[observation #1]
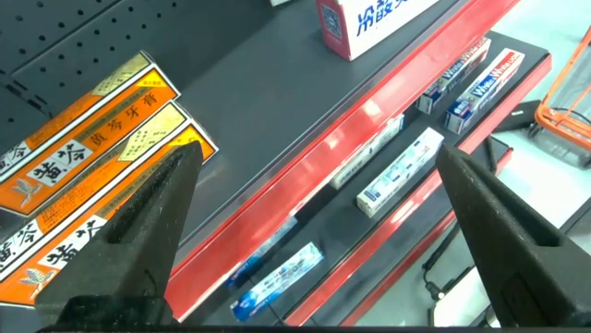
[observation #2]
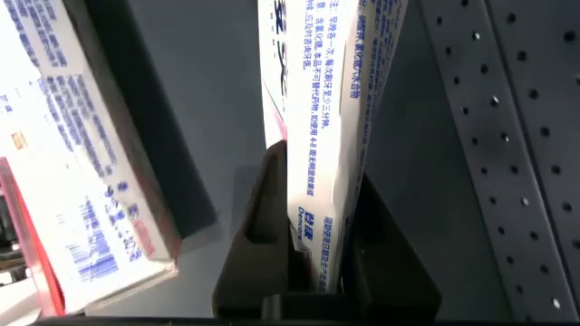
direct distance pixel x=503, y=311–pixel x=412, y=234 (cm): 10.2
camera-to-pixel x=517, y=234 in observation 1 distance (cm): 8.1
